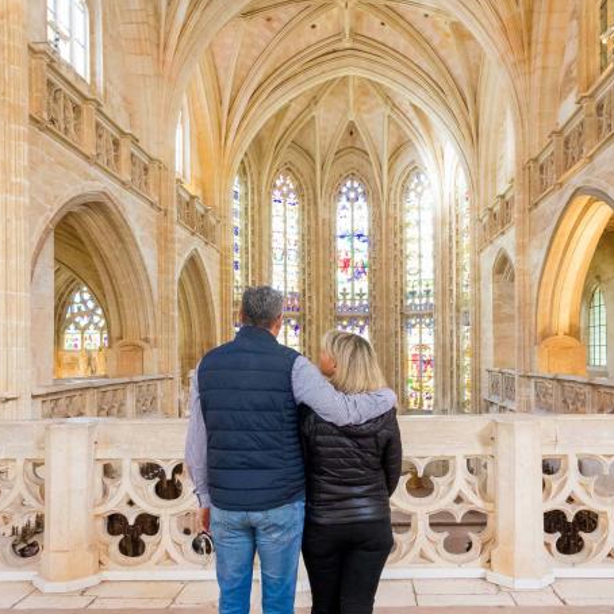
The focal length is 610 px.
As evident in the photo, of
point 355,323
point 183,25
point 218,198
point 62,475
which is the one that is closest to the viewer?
point 62,475

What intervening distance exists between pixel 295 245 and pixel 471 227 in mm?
9691

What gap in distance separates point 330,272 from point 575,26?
16.8 meters

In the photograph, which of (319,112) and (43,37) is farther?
(319,112)

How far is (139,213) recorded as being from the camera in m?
13.0

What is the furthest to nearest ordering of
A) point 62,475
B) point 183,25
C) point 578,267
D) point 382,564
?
point 183,25
point 578,267
point 62,475
point 382,564

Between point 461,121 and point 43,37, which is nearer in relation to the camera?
point 43,37

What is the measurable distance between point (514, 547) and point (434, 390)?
22.5 metres

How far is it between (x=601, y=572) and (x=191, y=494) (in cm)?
258

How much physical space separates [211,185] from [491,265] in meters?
9.14

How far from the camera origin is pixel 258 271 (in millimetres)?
26148

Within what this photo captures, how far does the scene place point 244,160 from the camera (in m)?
25.9

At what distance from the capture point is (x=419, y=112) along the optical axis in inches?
978

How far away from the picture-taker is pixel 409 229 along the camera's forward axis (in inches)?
1088

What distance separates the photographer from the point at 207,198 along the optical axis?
1972 cm

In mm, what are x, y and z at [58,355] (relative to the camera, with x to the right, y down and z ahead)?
(-9276, 1819, 22933)

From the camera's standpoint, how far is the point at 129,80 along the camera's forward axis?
44.3 feet

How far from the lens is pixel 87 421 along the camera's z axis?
152 inches

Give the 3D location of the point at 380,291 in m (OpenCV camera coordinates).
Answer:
(3.34, -0.68, 27.35)

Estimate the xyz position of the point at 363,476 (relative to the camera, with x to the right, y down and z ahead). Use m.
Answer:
(0.21, 0.64, 2.24)

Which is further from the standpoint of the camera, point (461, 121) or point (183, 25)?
point (461, 121)

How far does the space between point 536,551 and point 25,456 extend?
3232mm

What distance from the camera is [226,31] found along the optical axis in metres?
19.4
